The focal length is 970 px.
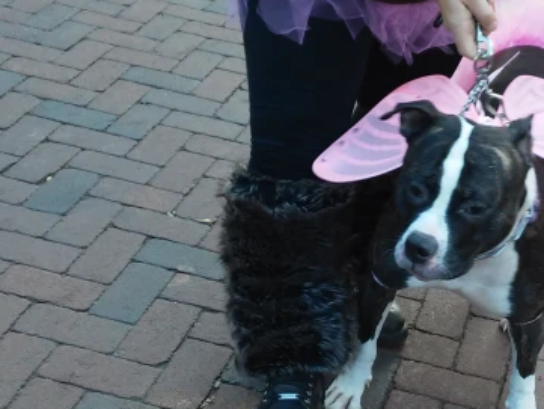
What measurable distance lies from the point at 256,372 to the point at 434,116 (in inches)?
37.9

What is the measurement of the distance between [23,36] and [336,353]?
2.92 meters

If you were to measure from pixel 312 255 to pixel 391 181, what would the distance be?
0.29m

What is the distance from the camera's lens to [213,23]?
5.31 meters

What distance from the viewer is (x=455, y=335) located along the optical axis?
3.33 meters

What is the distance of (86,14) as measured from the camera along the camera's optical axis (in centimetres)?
526

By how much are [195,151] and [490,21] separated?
2.17 m

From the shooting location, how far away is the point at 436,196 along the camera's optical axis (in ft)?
7.27

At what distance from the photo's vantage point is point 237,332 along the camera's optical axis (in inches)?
109

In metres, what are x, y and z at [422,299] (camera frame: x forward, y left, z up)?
(3.50, -0.55, -0.35)

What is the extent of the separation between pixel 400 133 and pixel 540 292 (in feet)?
1.92

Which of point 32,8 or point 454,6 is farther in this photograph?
point 32,8

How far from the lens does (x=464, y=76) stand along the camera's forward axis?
2916 mm

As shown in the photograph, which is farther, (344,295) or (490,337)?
(490,337)

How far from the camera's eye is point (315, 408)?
282 cm

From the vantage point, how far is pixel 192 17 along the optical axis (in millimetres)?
5349

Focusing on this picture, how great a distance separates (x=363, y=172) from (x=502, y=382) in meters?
1.15

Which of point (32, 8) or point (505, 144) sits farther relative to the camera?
point (32, 8)

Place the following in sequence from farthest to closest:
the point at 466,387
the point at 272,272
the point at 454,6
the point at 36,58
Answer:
1. the point at 36,58
2. the point at 466,387
3. the point at 272,272
4. the point at 454,6

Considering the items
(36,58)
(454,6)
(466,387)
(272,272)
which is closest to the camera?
(454,6)

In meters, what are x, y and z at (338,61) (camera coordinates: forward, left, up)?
(2.46, -0.17, 0.36)

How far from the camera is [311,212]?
8.36ft

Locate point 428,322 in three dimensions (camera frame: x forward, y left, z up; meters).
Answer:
(3.39, -0.55, -0.42)
